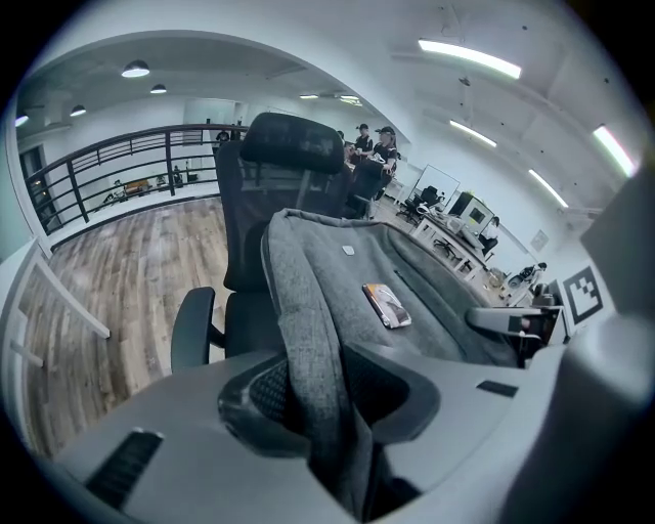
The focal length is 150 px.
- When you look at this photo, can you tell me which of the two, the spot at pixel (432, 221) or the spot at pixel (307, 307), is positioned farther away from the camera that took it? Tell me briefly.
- The spot at pixel (432, 221) lies farther out.
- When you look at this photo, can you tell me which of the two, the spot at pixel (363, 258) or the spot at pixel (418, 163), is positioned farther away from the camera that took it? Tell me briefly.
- The spot at pixel (418, 163) lies farther out.
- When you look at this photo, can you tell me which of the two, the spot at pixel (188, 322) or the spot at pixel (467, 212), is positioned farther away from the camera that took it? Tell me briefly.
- The spot at pixel (467, 212) lies farther out.
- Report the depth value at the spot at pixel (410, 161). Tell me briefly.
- The depth is 13.0 feet.
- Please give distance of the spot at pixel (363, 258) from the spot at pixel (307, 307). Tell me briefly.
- 0.5 feet or so.
